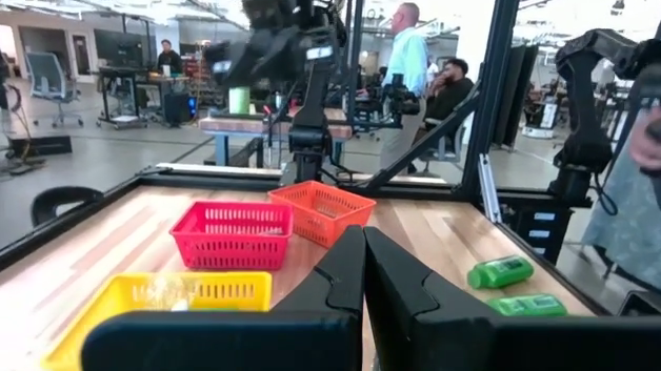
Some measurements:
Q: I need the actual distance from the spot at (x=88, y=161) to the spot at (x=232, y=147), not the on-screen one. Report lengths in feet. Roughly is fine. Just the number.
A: 8
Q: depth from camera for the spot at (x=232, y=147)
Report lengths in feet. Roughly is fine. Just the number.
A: 7
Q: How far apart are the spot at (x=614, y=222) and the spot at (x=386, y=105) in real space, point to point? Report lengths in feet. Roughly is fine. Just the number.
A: 6
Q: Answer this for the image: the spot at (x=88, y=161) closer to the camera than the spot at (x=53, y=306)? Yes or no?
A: No.
